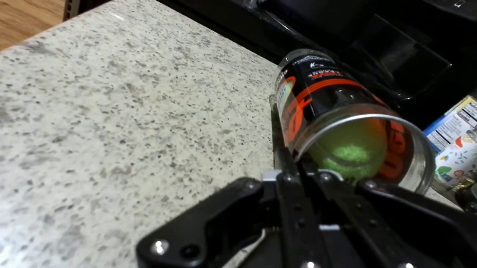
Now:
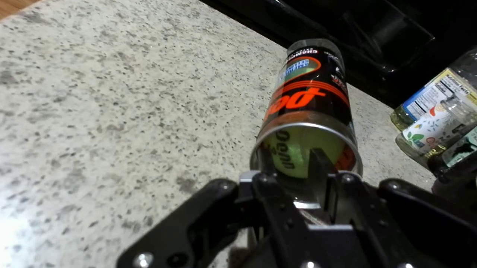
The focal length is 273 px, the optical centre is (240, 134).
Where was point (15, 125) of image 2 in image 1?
[4, 172]
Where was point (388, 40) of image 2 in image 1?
[401, 67]
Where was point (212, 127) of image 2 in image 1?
[228, 166]
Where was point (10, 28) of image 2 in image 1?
[11, 60]
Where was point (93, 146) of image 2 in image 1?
[95, 195]
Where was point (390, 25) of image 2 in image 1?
[402, 52]
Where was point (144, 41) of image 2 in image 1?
[154, 71]
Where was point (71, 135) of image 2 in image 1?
[70, 182]
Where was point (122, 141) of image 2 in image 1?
[129, 187]
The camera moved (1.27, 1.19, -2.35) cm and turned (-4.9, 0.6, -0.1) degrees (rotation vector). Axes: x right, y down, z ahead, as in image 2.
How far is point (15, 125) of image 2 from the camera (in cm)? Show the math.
Same point in image 1: (4, 172)
Lens distortion: small
With the camera's turn undone = (4, 172) rotated by (4.9, -0.6, 0.1) degrees = (1, 148)
Shift in y = 148 - 125 = 23 px
Pixels from centre = 148 - 134 = 14 px
Depth = (focal length * move down - pixels from centre * move ahead) / shift = (273 * 1.19 - 14 * (-2.35)) / 23 = (324.87 - (-32.9)) / 23 = 357.77 / 23 = 15.6 cm
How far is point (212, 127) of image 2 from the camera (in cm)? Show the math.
Same point in image 1: (228, 166)
Lens distortion: small
With the camera's turn undone = (228, 166) rotated by (4.9, -0.6, 0.1) degrees = (225, 142)
Shift in y = 142 - 127 = 15 px
Pixels from centre = 142 - 134 = 8 px
Depth = (focal length * move down - pixels from centre * move ahead) / shift = (273 * 1.19 - 8 * (-2.35)) / 15 = (324.87 - (-18.8)) / 15 = 343.67 / 15 = 22.9 cm
